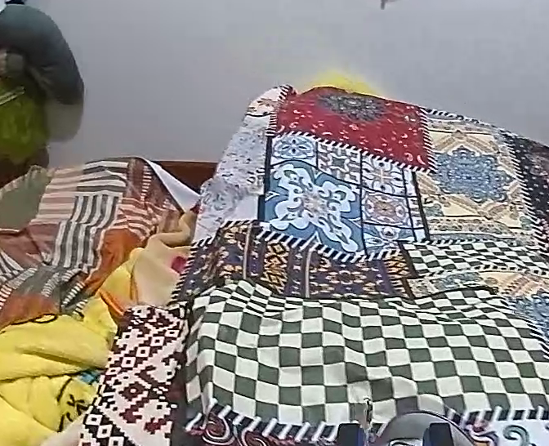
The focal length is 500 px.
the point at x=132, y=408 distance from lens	30 centimeters
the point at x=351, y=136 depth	73 centimeters
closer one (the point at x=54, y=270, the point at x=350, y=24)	the point at x=54, y=270
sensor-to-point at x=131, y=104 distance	161 centimeters
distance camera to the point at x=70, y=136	168 centimeters
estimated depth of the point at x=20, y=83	141 centimeters
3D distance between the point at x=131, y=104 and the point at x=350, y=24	74 centimeters
